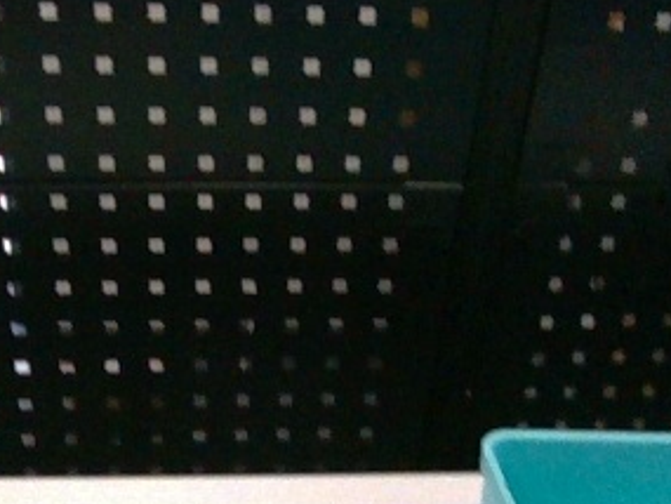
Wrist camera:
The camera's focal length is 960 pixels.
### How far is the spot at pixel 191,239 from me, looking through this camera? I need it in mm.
about 741 mm

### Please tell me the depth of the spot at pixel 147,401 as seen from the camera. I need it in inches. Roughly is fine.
about 31 in

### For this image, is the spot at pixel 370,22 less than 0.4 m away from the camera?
no

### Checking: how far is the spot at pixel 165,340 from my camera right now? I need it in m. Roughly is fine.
about 0.76 m

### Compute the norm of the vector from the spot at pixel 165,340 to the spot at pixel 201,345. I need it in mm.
about 29 mm

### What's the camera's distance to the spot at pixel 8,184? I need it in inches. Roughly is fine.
about 27 in

